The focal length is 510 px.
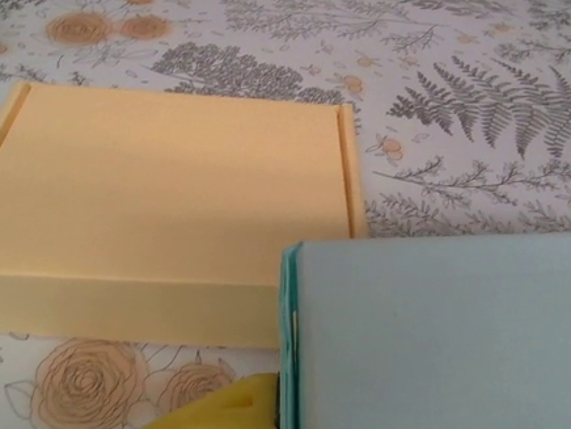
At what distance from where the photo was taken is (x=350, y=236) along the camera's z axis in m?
0.191

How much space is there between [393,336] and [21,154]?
0.601 ft

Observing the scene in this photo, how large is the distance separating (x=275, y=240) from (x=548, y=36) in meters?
0.324

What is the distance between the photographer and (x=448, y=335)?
0.067 m

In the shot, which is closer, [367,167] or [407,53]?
[367,167]

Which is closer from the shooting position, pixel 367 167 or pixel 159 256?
pixel 159 256

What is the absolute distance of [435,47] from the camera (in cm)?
36.0

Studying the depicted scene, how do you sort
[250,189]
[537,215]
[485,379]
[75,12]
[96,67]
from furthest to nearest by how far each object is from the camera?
[75,12] → [96,67] → [537,215] → [250,189] → [485,379]

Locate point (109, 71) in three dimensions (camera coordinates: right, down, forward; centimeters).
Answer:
(-10.5, -8.5, 30.5)

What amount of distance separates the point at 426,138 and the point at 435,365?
9.78 inches

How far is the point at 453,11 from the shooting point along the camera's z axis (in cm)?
39.7

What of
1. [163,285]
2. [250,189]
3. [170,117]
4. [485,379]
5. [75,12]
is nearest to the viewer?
[485,379]

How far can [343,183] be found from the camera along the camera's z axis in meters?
0.212

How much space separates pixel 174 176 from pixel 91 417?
3.66 inches

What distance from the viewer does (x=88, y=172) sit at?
0.198 meters

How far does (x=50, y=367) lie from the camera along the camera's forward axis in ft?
0.626

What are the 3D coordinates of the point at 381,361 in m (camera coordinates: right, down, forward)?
(0.012, 0.019, 0.064)

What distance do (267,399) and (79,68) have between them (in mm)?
279

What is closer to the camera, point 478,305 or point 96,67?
point 478,305

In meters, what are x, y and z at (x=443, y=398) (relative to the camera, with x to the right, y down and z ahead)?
(0.019, 0.022, 0.061)

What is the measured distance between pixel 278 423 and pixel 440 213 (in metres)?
0.206

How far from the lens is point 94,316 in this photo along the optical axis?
18.6 centimetres

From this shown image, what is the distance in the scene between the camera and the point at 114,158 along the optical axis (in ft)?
0.671
